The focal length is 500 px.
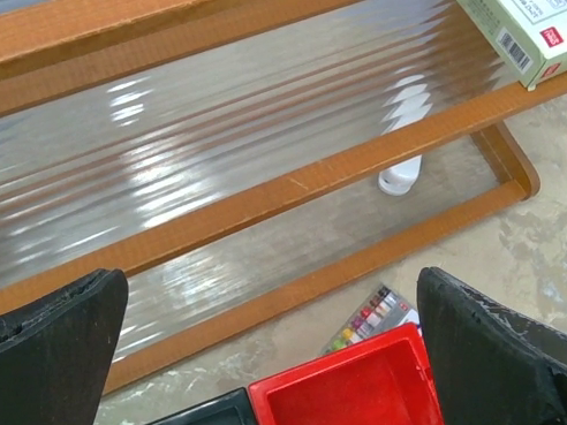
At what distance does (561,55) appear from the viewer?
1.002 ft

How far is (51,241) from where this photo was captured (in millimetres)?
423

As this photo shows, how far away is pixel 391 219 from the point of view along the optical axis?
18.03 inches

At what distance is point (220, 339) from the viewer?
39.8 cm

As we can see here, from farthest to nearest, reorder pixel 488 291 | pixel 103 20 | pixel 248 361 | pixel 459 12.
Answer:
pixel 488 291 → pixel 248 361 → pixel 459 12 → pixel 103 20

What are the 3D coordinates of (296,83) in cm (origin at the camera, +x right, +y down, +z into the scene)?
(1.3, -12.8, 48.5)

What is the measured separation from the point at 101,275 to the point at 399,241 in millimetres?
335

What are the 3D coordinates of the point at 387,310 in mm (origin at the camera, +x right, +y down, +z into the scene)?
(89, 83, 422)

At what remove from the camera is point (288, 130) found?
473mm

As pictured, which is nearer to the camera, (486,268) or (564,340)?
(564,340)

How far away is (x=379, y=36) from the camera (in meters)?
0.480

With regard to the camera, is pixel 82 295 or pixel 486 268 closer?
pixel 82 295

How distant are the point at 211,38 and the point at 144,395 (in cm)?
27.8

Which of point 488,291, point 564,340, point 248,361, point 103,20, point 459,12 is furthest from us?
point 488,291

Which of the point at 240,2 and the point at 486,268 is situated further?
the point at 486,268

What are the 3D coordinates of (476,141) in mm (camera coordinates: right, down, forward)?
(194, -72, 489)

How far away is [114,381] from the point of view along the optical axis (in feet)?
1.246

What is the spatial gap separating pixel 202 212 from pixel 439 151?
0.287 meters

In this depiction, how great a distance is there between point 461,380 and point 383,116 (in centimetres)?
37.7

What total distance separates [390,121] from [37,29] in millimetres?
339

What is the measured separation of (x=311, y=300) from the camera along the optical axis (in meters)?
0.418

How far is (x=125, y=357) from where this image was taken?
389mm

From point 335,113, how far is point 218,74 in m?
0.124
